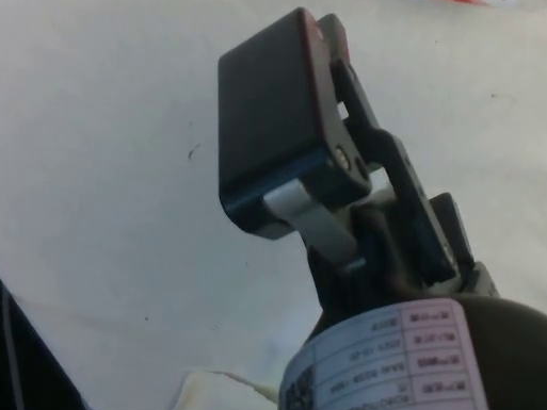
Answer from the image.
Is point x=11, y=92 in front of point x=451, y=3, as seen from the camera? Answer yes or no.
no
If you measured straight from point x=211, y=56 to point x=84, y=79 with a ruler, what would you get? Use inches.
3.7 inches
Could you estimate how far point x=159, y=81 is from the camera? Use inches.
18.5 inches
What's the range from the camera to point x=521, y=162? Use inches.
19.0 inches
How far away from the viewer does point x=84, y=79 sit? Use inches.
18.6 inches
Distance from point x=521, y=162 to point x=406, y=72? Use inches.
4.6 inches
